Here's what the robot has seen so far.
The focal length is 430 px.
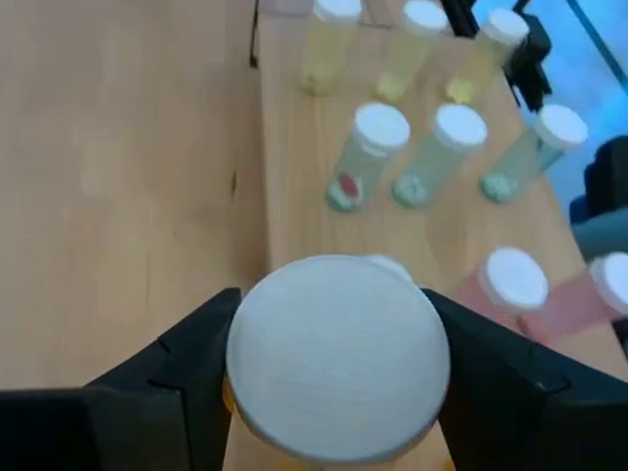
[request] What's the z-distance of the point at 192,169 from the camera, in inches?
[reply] It's roughly 11.4 inches from the lens.
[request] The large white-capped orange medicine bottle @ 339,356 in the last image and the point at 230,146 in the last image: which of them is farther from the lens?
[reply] Probably the point at 230,146 in the last image.
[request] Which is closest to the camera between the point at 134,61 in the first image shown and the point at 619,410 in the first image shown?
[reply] The point at 619,410 in the first image shown, I think.
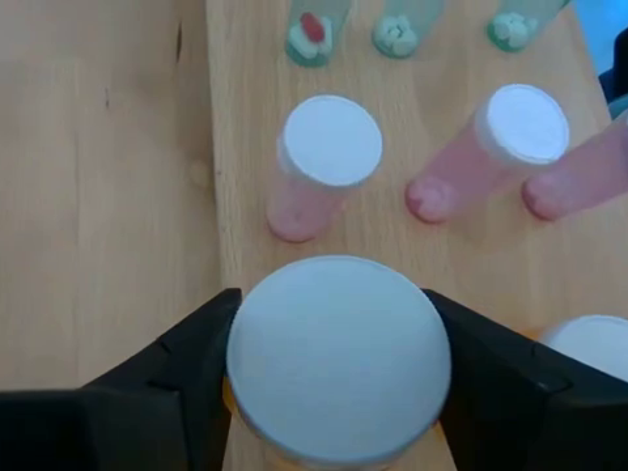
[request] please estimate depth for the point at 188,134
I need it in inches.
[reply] The point at 188,134 sits about 8.6 inches away.
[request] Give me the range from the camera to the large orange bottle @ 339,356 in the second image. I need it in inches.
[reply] 3.3 inches from the camera.
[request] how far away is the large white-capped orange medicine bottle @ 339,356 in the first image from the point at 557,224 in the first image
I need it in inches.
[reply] Straight line: 9.9 inches.
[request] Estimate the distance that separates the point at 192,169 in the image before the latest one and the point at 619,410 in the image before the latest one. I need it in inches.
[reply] 10.9 inches or so.
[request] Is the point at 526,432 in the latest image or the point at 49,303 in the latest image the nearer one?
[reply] I'd say the point at 526,432 in the latest image.
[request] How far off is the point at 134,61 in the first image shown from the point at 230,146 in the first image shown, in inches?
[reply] Just about 4.2 inches.
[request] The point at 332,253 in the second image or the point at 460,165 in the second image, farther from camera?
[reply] The point at 332,253 in the second image, I'd say.
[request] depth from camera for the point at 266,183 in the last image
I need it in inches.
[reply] 6.8 inches.
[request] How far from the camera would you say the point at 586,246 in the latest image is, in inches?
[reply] The depth is 7.7 inches.
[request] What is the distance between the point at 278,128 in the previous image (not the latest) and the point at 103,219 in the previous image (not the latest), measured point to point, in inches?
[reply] Looks like 4.8 inches.
